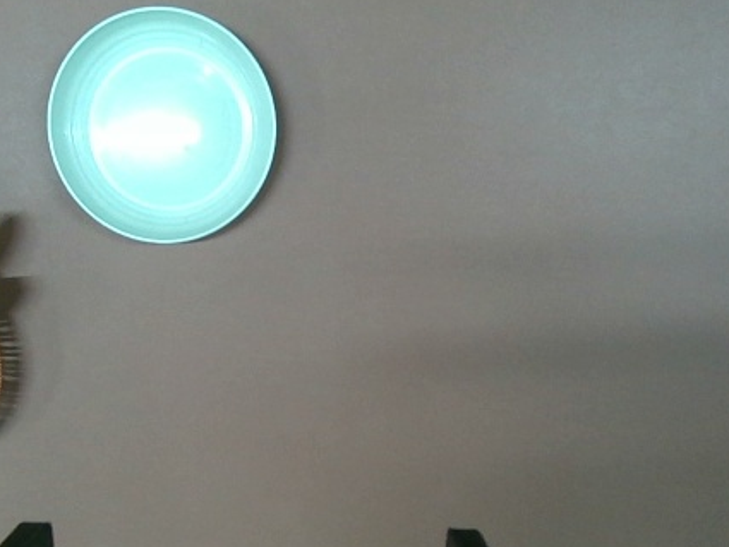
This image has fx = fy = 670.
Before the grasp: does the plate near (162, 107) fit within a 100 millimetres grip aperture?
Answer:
No
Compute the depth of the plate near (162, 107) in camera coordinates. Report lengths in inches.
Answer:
23.1 inches
